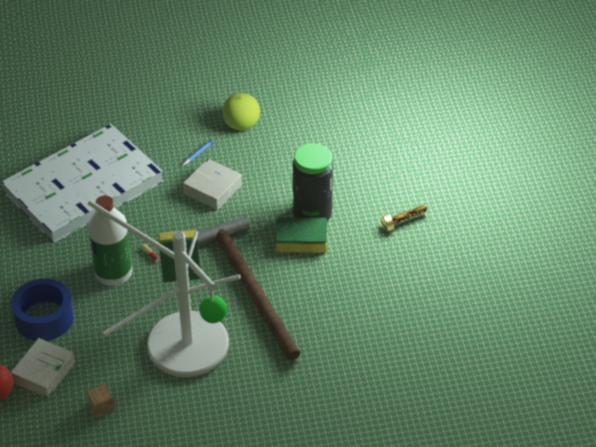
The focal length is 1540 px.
**Question:** Based on this photo, what's the distance between point x=594, y=325 and the box seen at x=43, y=367?
**Answer:** ~94 cm

**Question:** The box seen at x=43, y=367 — depth?
**Answer:** ~256 cm

**Question:** What's the camera depth reading for the bottle seen at x=109, y=245?
**Answer:** ~265 cm

**Question:** Camera-to-point x=352, y=129 range?
**Answer:** ~300 cm

**Question:** Could you figure out which of point x=211, y=312 and point x=243, y=137 is farther away?
**Answer:** point x=243, y=137

**Question:** what depth is the sponge seen at x=301, y=235 at
**Answer:** ~276 cm

**Question:** Say whether point x=584, y=245 is located less than 200 cm from the camera that shot this.
**Answer:** no

